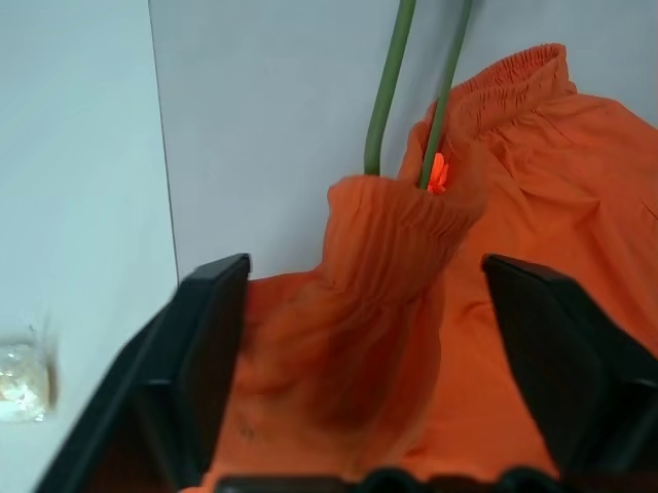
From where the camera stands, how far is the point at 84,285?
0.359 metres

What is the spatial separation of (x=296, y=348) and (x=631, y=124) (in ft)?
0.769

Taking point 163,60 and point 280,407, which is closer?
point 280,407

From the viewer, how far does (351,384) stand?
10.1cm

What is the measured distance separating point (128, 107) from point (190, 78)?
7.2 centimetres

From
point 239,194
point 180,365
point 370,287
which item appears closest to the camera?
point 180,365

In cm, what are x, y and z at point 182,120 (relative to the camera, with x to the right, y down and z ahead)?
(-12.7, -11.1, 35.2)

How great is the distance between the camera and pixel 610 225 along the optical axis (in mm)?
219

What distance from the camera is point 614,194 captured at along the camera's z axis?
222 millimetres

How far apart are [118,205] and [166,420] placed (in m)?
0.345

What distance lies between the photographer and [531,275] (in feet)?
0.280

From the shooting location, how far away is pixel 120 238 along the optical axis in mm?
355

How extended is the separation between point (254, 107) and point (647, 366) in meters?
0.314

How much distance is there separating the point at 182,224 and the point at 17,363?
0.631ft

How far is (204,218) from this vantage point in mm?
329

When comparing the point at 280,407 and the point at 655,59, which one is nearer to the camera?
the point at 280,407

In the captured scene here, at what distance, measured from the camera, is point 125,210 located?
0.358m

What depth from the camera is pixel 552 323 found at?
0.076 metres

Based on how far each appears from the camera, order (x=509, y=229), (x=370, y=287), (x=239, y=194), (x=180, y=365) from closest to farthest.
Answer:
(x=180, y=365) → (x=370, y=287) → (x=509, y=229) → (x=239, y=194)

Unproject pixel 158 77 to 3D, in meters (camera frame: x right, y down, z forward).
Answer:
(-0.155, -0.157, 0.369)

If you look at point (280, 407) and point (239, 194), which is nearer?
point (280, 407)

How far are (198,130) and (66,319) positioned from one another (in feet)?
0.678

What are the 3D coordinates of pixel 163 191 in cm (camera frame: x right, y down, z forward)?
(-14.1, -4.8, 34.8)
